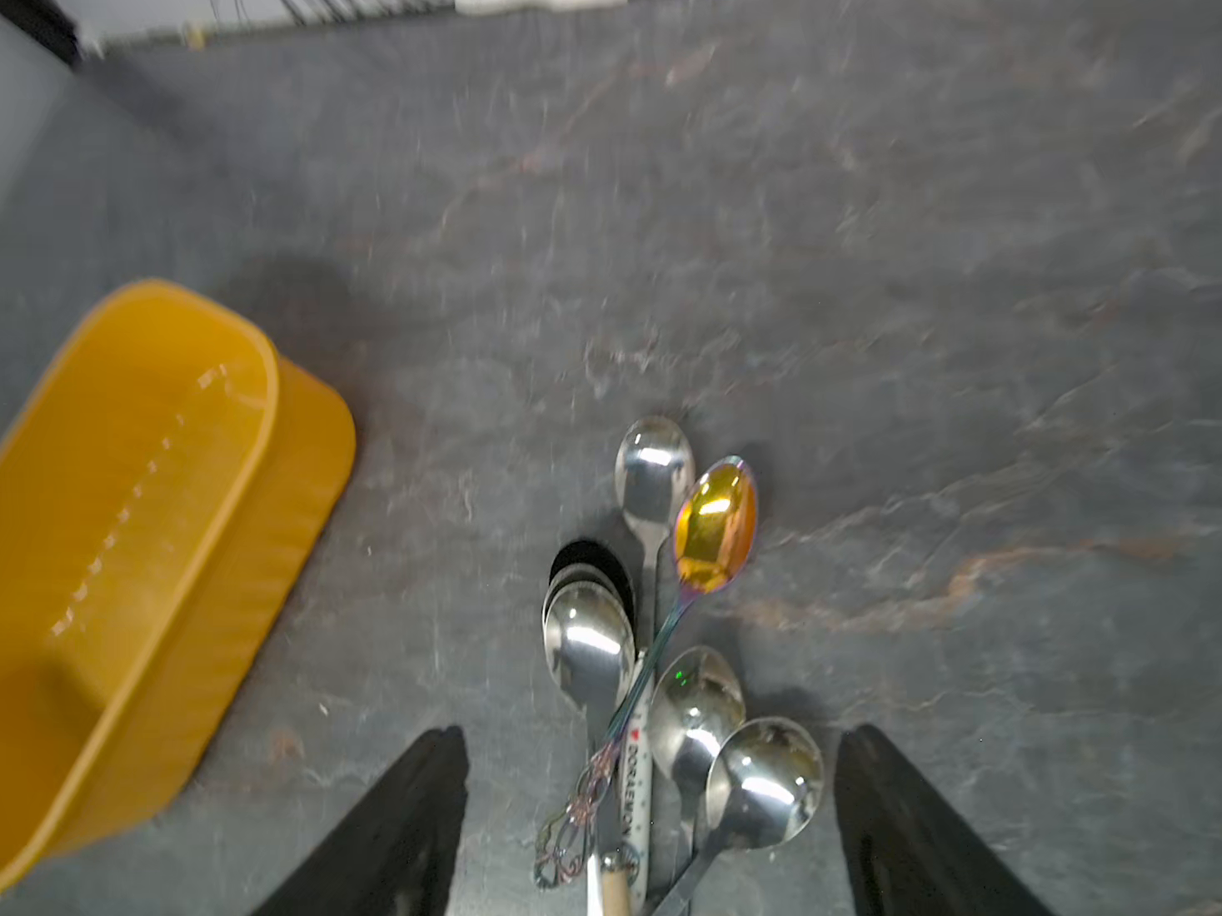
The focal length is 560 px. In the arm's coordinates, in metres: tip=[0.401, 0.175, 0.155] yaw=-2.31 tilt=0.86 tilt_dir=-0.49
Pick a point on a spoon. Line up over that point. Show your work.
Spoon: pixel (763, 787)
Where the gripper would land: (754, 703)
Error right in the picture ≈ 0.003 m
Error up in the picture ≈ -0.026 m
Picture right, in the arm's axes = (cos(yaw), sin(yaw)) = (cos(-2.31), sin(-2.31)) = (-0.674, -0.739)
Picture up, in the arm's axes = (-sin(yaw), cos(yaw)) = (0.739, -0.674)
Move = error right × picture right + error up × picture up = 0.003 × (-0.674, -0.739) + (-0.026) × (0.739, -0.674) = (-0.021, 0.015) m
Goal = tip + move = (0.401, 0.175) + (-0.021, 0.015) = (0.380, 0.190) m
Distance to move = √((-0.021)² + 0.015²) = 0.026 m
Lined up to begin with (within 0.02 m)? 0.026 ≥ 0.02, so no
